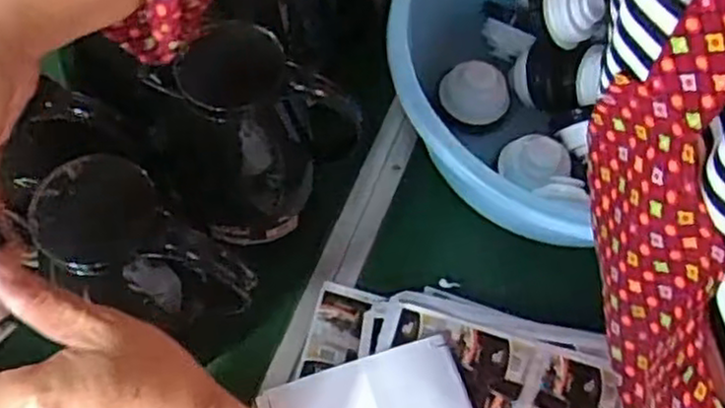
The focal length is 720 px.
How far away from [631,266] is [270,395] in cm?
32.1

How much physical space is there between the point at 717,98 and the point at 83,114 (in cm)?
41.6

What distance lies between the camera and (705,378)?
295 millimetres

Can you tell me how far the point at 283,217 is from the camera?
63.9cm

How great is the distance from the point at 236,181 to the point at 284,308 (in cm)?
12.5

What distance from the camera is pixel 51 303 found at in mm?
321

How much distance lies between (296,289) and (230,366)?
89 millimetres

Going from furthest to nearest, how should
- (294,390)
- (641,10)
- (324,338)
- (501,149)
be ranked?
(501,149) > (324,338) > (294,390) > (641,10)

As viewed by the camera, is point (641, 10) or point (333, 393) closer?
point (641, 10)

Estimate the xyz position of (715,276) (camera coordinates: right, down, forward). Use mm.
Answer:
(161, 33, 327)

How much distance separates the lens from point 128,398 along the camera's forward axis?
31.1 cm

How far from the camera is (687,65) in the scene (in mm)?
295

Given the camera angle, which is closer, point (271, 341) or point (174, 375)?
point (174, 375)

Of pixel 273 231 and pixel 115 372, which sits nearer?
pixel 115 372

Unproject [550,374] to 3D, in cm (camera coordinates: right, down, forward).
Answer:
(15.9, 14.5, 60.9)

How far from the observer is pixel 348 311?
653 millimetres

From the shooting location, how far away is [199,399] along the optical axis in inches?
13.11

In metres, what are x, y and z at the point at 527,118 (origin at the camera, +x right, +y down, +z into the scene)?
(0.171, -0.089, 0.747)

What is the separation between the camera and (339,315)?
65.1cm

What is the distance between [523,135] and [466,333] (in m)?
0.22

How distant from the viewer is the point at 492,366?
24.12 inches

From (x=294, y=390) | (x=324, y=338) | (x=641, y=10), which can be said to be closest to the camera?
(x=641, y=10)

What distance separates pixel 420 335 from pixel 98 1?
1.306 feet
